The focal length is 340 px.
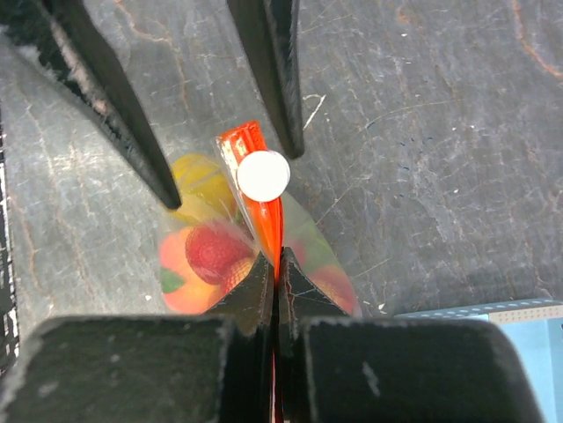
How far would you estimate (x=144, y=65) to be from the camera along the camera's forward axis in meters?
0.357

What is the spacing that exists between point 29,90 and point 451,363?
0.434 metres

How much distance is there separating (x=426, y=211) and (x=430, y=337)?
38.8cm

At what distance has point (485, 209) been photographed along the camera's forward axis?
400 millimetres

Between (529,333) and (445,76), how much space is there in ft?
1.037

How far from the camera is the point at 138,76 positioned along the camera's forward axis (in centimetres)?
35.6

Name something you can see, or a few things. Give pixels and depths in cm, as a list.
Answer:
- zipper (267, 225): 11.4 cm

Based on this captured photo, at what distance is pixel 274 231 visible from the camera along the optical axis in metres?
0.116

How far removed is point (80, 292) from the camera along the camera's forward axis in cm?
34.1

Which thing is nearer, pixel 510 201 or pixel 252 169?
pixel 252 169

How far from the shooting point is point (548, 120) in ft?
1.362

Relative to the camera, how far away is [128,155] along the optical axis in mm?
95

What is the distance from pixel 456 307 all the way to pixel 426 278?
0.046m

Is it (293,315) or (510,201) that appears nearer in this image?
(293,315)

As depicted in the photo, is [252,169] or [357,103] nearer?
[252,169]

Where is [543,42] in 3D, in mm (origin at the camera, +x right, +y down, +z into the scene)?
(322, -208, 418)

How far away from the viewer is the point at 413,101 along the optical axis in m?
0.394

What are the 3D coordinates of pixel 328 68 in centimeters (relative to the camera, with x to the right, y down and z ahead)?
(5.3, -16.1, 38.2)
